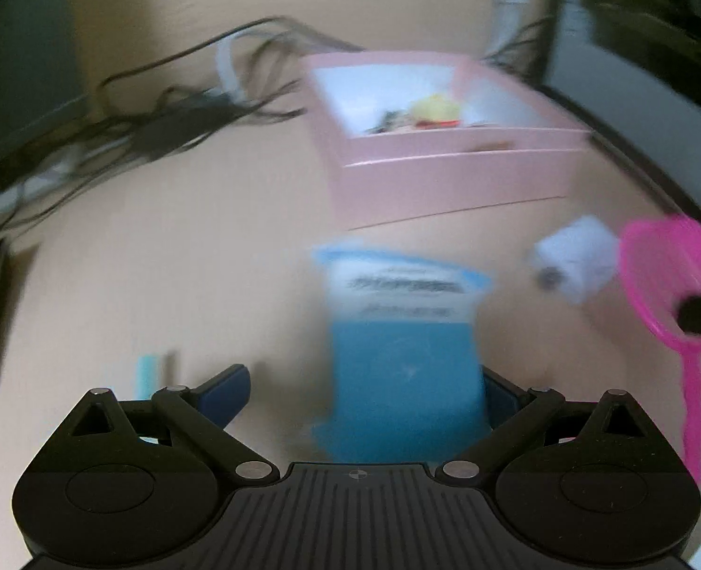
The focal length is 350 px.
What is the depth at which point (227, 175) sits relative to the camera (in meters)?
0.26

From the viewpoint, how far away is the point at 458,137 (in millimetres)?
199

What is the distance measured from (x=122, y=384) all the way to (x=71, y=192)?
0.800ft

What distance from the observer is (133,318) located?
0.17m

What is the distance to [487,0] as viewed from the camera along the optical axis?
0.34 m

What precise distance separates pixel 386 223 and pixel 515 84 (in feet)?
0.70

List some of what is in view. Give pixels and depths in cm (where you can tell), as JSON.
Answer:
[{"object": "white roll", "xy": [572, 259], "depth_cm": 20.0}, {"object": "strainer", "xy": [671, 273]}]

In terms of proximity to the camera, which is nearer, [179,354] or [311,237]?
[179,354]

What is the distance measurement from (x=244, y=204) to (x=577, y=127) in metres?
0.26

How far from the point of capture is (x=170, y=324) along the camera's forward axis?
0.17 m

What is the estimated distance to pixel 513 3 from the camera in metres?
0.32

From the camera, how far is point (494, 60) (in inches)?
15.44

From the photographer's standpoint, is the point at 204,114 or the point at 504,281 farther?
the point at 204,114

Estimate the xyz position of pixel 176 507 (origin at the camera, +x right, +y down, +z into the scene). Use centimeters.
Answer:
(-3.1, 3.9, 4.8)

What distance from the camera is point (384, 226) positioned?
0.22 metres

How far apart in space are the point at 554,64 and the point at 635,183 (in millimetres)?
199

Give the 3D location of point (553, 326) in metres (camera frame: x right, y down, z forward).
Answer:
(0.110, 0.023, 0.168)

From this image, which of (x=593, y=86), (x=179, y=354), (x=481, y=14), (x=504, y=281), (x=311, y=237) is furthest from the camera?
(x=481, y=14)
